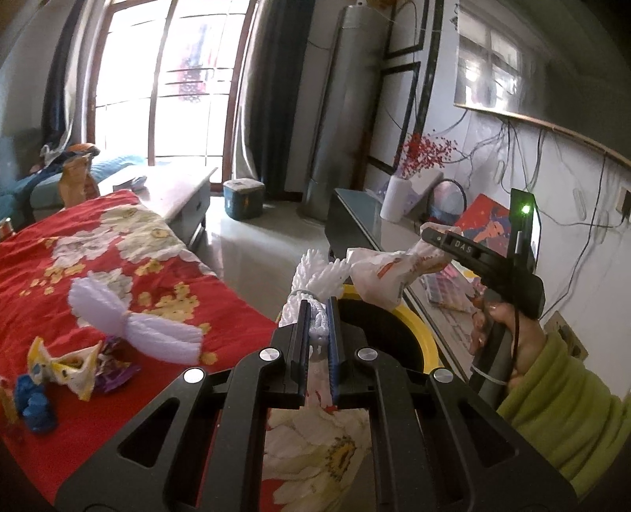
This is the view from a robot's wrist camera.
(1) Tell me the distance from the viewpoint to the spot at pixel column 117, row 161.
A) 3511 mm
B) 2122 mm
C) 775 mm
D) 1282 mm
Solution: D
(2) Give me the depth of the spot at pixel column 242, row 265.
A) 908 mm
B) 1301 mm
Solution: B
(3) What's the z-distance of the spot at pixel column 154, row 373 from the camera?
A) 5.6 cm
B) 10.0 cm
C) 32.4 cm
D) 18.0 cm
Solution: D
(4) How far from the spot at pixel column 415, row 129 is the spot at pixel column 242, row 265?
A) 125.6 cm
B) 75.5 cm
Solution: A
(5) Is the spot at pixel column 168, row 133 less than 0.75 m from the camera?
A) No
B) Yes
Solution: A
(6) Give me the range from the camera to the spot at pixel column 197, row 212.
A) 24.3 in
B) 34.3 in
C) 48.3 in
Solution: C
